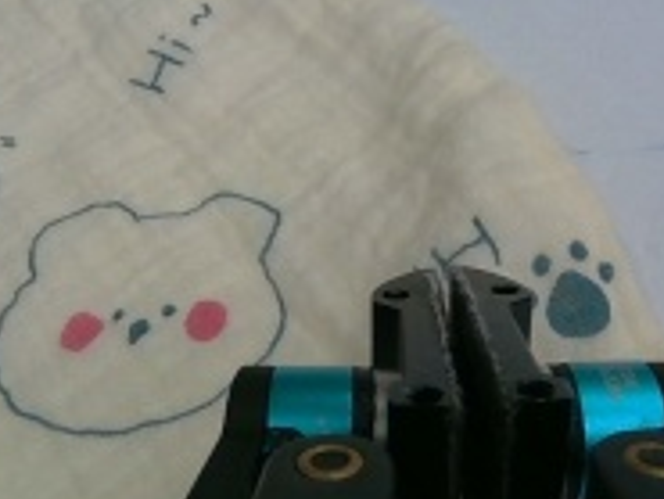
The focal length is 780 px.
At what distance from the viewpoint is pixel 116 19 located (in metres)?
0.179

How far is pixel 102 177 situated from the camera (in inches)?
6.07

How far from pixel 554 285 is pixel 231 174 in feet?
0.215

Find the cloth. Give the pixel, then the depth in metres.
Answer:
(48, 148), 0.164 metres

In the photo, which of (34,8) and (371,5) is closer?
(371,5)

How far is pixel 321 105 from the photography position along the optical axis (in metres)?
0.150

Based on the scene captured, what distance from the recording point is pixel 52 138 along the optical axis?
166mm

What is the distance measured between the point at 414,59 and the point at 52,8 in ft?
0.300

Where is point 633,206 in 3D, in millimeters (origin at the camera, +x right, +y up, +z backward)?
(52, 7, -133)

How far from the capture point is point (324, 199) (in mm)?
133

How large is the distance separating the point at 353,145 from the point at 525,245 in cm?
4.2

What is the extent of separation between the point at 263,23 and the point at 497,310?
0.341 ft

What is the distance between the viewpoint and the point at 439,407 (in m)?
0.073

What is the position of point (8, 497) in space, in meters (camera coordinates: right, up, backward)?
(-0.052, -0.040, -0.125)

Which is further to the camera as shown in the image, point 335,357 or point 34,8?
point 34,8

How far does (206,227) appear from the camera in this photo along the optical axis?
0.451 ft

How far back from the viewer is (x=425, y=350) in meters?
0.082

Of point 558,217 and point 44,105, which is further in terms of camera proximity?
point 44,105
